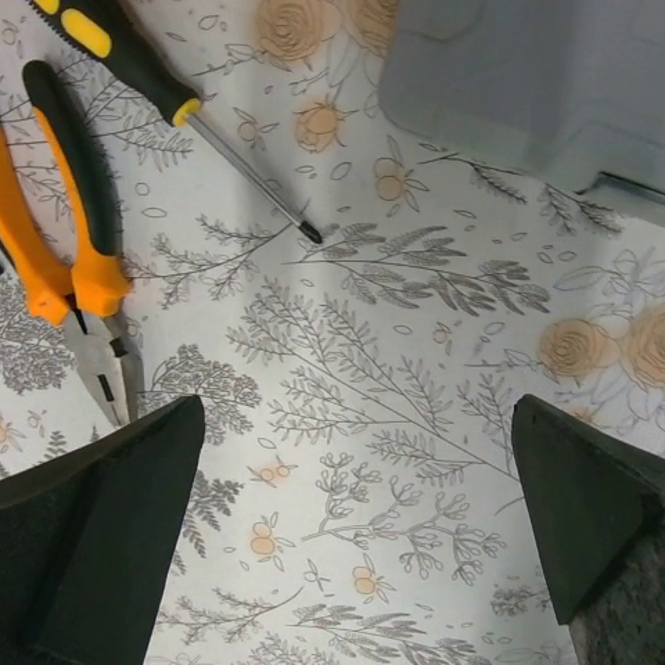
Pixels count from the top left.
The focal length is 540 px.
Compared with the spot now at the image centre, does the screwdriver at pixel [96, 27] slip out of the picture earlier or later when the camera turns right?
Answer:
earlier
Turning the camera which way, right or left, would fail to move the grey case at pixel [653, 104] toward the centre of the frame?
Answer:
left
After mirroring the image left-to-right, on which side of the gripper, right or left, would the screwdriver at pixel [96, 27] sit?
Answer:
right
